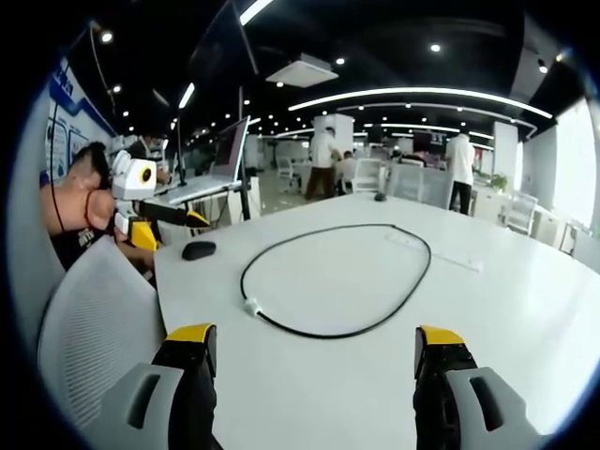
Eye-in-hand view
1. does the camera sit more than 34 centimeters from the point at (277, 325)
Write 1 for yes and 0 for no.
0
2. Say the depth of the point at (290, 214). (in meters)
0.788 meters.
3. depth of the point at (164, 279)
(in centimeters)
36.3 centimeters.
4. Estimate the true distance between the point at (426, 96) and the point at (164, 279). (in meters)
5.574 meters.
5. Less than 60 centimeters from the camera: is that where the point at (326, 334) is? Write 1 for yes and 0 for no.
1
